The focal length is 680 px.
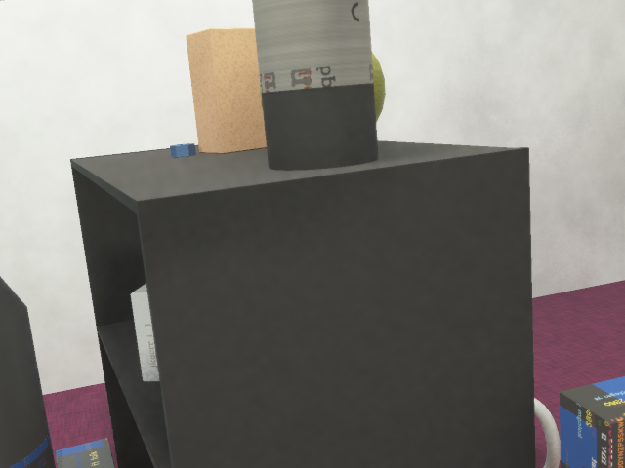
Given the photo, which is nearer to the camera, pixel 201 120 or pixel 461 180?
pixel 461 180

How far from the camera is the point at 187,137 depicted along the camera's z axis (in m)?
0.864

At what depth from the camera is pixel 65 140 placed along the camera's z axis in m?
0.820

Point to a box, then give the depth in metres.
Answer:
[226, 90], 0.491 metres

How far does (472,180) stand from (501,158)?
2.1 centimetres

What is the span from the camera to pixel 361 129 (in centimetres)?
34.5

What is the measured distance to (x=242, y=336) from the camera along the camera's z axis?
0.999 ft

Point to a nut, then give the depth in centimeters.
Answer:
(183, 150), 50.1 centimeters

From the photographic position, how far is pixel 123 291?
0.614 metres

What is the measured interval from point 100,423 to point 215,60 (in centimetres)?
47.3

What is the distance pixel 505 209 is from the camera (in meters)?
0.353

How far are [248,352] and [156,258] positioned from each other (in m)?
0.061

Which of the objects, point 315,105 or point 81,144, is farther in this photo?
point 81,144

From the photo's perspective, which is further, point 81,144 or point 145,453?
point 81,144

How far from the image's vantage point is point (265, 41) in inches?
13.39

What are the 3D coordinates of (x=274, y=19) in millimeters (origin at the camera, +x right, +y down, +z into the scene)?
(-18, -105, 332)

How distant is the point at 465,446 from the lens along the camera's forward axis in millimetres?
366

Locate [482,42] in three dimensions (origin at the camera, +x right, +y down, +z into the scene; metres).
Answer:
(0.243, -0.274, 0.972)

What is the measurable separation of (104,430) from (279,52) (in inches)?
21.98
